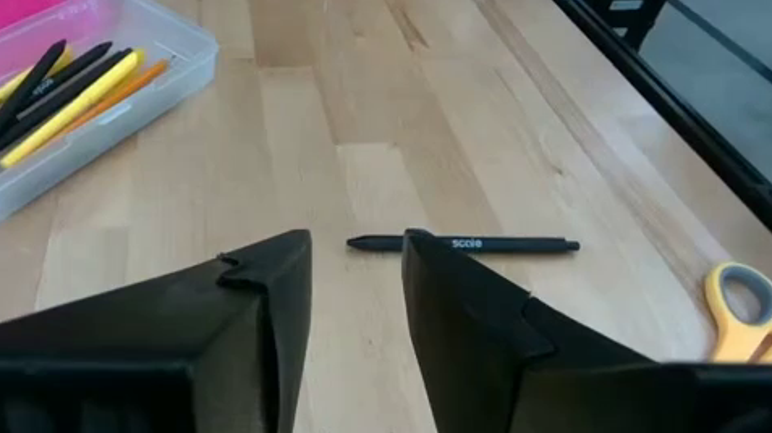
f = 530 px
Is the target, the scissors near (x=743, y=333), left or right of where the fingers are? Answer: right
How far forward is the scissors near (x=743, y=333), measured from the fingertips along where the gripper points in mm? Just the number. Answer: 143
From this vantage point, how far off is the yellow pencil near (x=96, y=91) in mm? Just the number. Answer: 387
Need the left-right offset of the yellow pencil near (x=96, y=91) wrt the fingertips. Give it in mm. Just the number. Positive means right. Answer: -170
